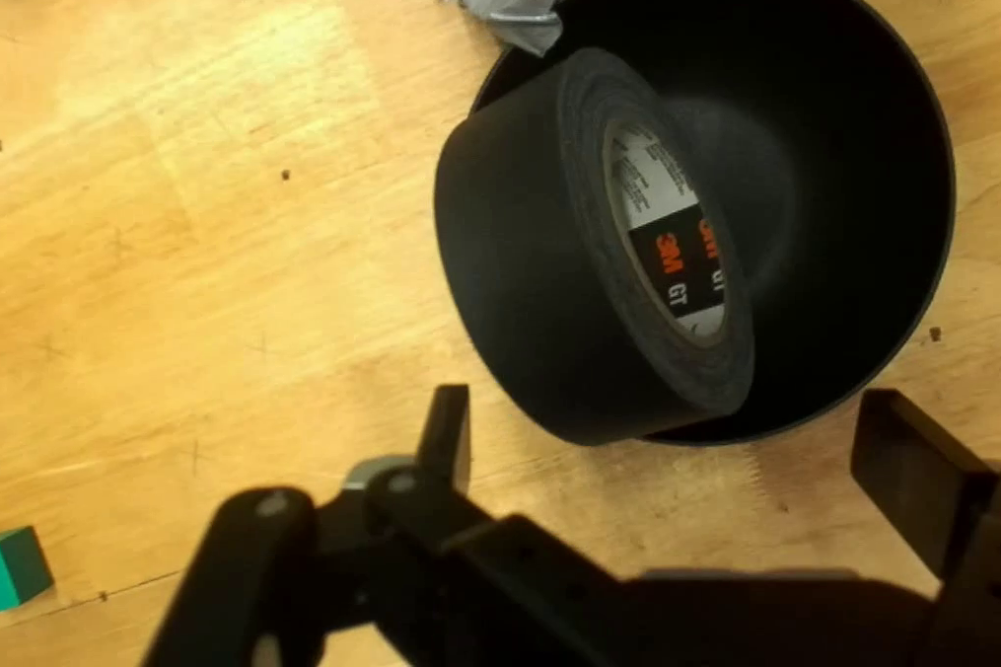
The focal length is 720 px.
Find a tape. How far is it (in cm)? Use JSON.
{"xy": [587, 244], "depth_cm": 18.6}
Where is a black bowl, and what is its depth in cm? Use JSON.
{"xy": [788, 78], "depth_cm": 28.8}
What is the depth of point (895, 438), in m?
0.143
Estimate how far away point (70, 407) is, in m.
0.364
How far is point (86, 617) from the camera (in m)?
0.381
